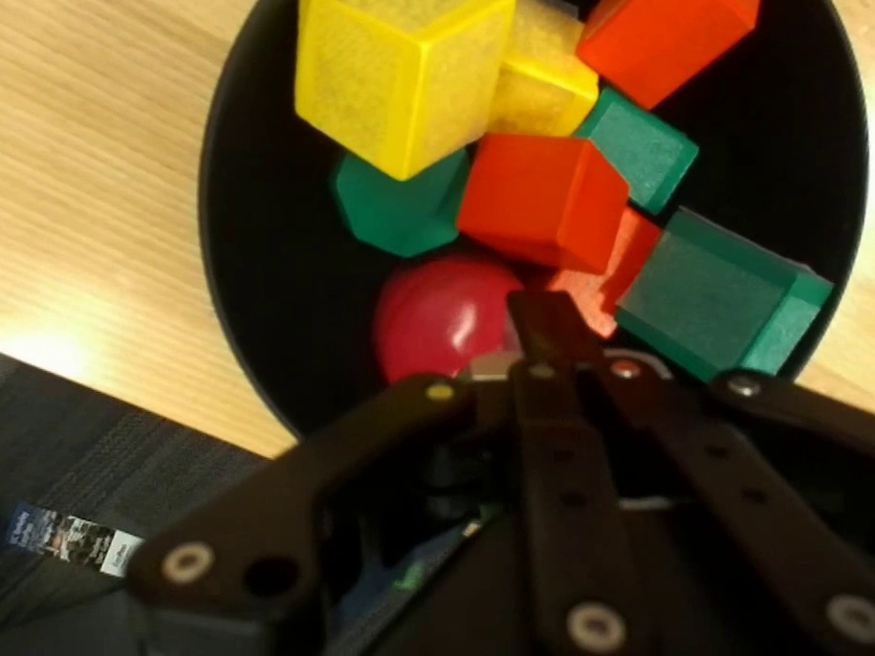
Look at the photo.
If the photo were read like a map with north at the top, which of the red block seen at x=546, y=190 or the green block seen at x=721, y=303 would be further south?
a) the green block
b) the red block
a) the green block
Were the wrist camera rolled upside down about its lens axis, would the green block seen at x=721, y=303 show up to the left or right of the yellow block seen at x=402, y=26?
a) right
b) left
b) left
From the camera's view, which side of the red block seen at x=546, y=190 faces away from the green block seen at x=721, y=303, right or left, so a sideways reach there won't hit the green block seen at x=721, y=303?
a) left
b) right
a) left
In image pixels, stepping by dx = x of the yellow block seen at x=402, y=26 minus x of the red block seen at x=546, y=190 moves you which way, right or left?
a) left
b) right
a) left
